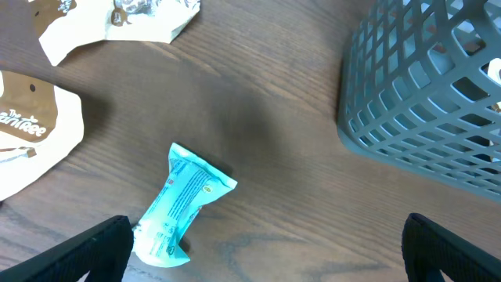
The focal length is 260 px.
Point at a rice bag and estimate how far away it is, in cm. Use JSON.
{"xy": [197, 183], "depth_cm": 25.9}
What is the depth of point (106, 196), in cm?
27.0
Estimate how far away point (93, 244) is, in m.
0.076
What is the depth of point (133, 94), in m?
0.318
